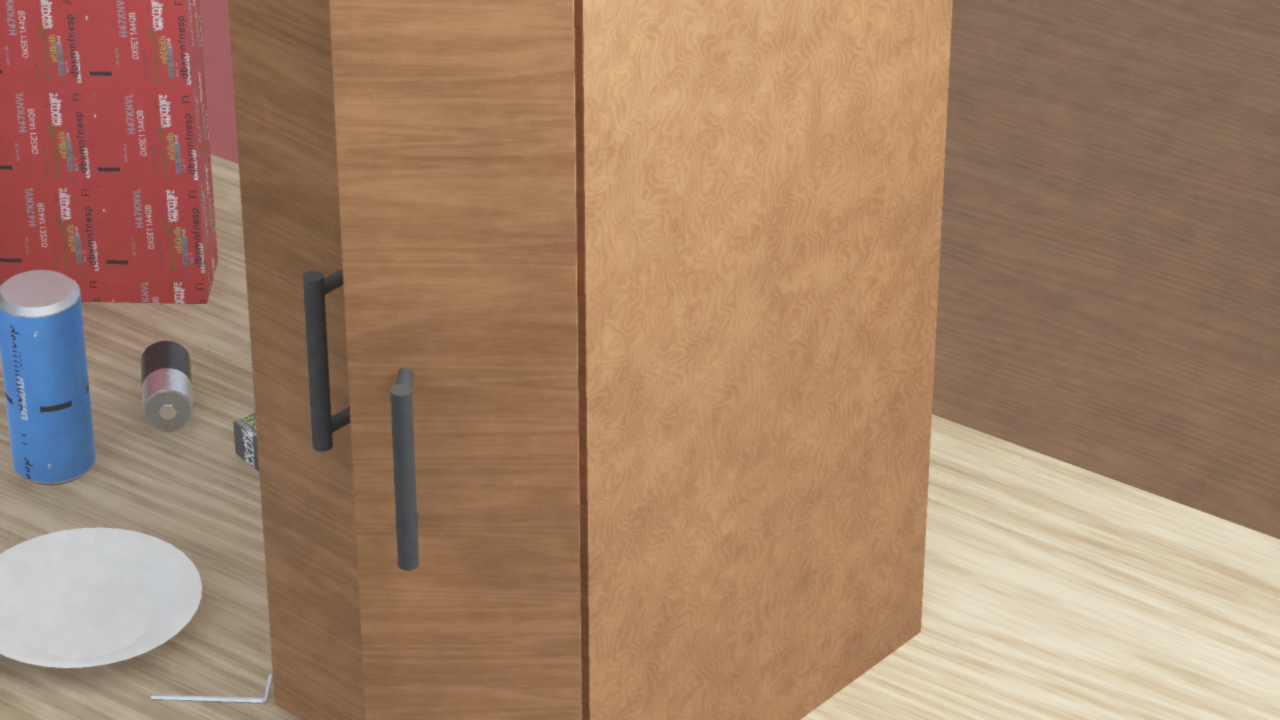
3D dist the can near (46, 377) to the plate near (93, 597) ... 0.15 meters
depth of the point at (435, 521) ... 1.94 meters
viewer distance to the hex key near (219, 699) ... 2.21 meters
